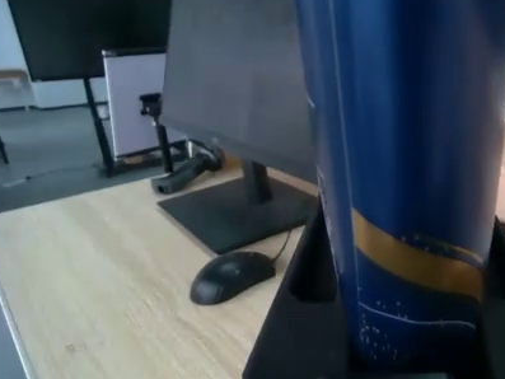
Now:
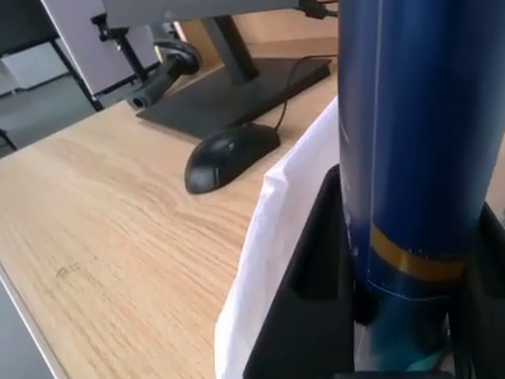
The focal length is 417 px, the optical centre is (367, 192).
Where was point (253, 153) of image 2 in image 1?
[253, 278]
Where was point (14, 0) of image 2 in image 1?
[69, 40]
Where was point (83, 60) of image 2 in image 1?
[119, 126]
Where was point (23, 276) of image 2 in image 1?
[35, 342]
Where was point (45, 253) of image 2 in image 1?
[57, 324]
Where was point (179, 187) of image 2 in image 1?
[184, 292]
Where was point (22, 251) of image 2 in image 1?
[35, 314]
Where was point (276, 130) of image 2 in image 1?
[274, 261]
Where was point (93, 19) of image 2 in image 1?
[141, 97]
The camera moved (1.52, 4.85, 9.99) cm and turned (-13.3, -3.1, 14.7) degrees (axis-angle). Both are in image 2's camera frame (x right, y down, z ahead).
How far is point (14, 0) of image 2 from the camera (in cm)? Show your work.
Match in image 1: (69, 40)
Lens distortion: too large to triangulate
Depth by eye ≈ 223.8 cm
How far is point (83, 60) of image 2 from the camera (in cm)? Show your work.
Match in image 1: (119, 126)
Lens distortion: small
Corrected for the turn = (119, 126) rotated by (13.3, 3.1, -14.7) degrees = (117, 92)
Shift in x = 117 - 83 = 34 px
Pixels from centre = 117 - 367 = -250 px
Depth = (focal length · move right - pixels from centre · move ahead) / shift = (417 · 1.52 - (-250) · 9.99) / 34 = (633.84 - (-2497.5)) / 34 = 3131.34 / 34 = 92.1 cm
